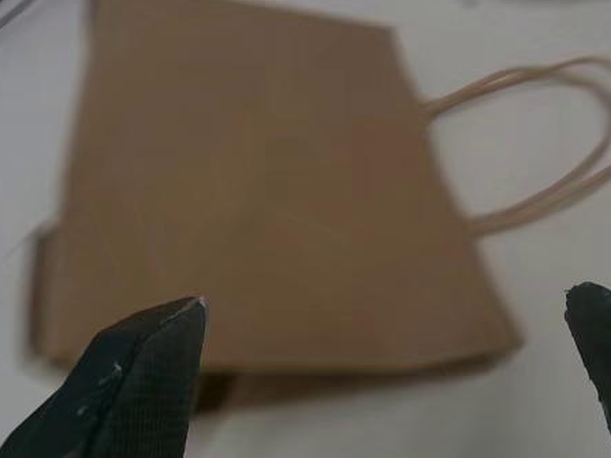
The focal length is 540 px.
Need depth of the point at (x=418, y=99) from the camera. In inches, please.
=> 11.1
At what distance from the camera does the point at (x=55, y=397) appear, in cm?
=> 6.6
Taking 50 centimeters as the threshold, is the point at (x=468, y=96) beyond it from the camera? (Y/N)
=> N
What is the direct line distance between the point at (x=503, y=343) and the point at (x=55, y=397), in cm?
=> 15.6
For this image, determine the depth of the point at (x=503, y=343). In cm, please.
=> 18.4
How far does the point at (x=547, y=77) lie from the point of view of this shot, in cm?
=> 26.9
